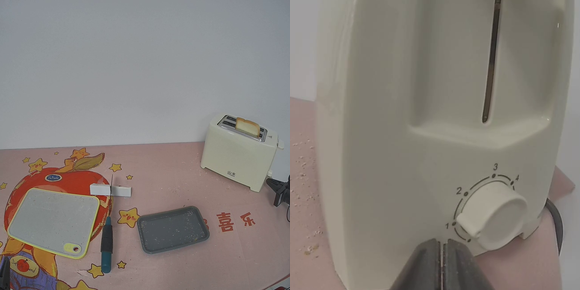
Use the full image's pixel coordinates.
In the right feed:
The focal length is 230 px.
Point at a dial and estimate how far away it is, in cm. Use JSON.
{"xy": [488, 214], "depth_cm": 8.7}
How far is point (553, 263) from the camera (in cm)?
12.0
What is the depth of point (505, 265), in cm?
11.7
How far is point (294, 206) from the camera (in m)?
0.14
